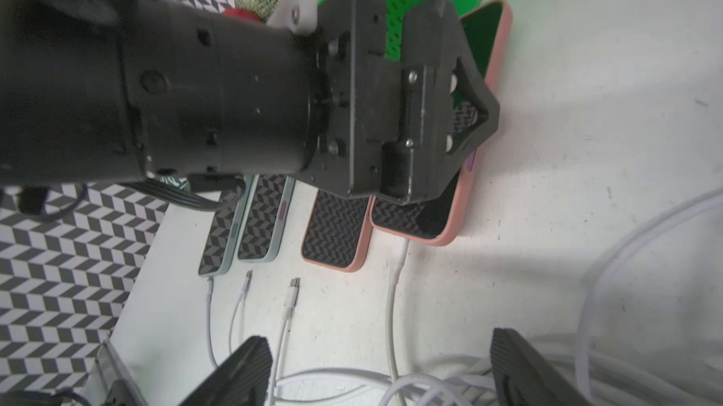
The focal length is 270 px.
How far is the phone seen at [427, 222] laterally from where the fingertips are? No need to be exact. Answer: Right by 4 cm
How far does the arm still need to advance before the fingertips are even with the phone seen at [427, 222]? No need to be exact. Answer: 7 cm
